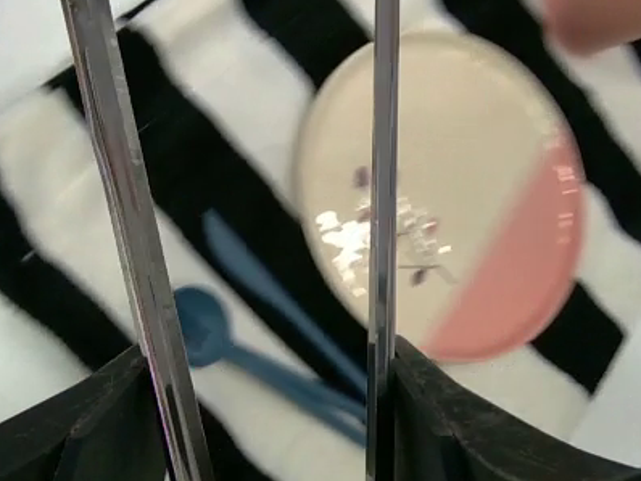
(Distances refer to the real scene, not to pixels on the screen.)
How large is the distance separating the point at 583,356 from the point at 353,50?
0.835 feet

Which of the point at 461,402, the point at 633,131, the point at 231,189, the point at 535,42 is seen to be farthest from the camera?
the point at 633,131

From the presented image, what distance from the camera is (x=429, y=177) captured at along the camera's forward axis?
15.58 inches

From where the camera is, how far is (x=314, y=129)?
36.7cm

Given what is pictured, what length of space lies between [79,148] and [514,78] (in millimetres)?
285

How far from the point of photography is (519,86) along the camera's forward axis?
1.426 ft

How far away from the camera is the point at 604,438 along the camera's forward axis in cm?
43.5

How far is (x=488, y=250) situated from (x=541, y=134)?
95 millimetres

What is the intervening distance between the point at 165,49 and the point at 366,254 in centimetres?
15.8

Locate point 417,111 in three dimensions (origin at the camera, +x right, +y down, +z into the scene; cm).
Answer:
(6.0, -8.0, 39.9)

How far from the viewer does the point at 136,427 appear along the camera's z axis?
11.4cm

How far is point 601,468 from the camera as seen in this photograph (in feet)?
0.232

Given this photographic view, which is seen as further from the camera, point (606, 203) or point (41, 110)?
point (606, 203)

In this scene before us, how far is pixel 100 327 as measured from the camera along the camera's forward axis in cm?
29.8

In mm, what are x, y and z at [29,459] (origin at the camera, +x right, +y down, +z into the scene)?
(-35, 27, 74)

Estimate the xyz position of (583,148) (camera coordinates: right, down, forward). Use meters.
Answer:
(0.186, -0.065, 0.454)

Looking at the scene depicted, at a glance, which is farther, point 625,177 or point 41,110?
point 625,177

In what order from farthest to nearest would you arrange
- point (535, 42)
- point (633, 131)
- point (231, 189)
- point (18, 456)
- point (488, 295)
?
point (633, 131) > point (535, 42) > point (488, 295) > point (231, 189) > point (18, 456)

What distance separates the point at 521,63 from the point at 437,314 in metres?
0.189

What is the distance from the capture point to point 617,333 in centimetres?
44.7

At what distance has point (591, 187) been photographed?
0.451 meters

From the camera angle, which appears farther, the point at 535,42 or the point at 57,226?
the point at 535,42

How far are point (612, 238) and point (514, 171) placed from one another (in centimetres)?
9.6
